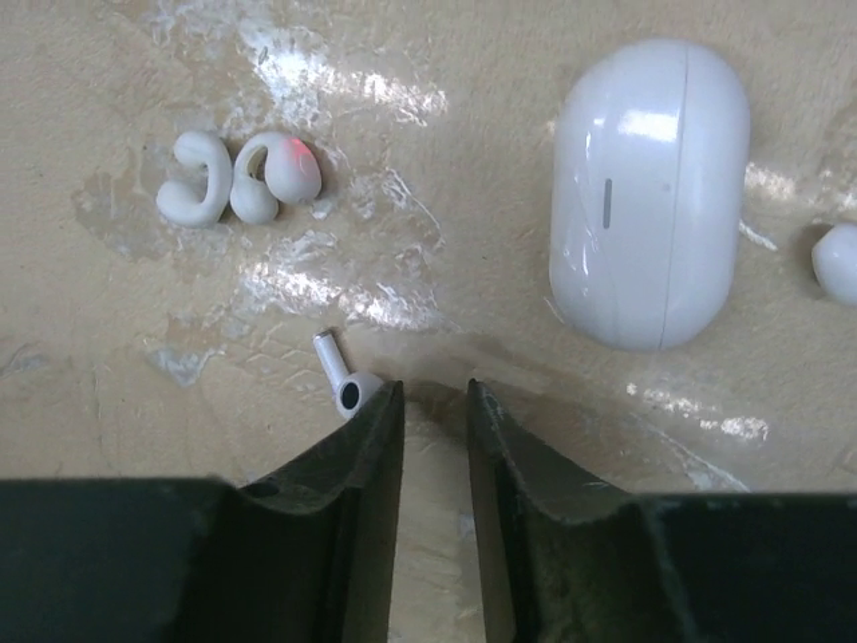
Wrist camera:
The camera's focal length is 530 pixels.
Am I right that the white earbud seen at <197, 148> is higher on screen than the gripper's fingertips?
Yes
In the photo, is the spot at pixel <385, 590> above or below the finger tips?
Below
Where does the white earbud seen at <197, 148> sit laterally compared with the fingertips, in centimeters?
Left by 6.6 cm
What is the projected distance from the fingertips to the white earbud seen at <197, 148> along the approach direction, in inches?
About 2.0 in
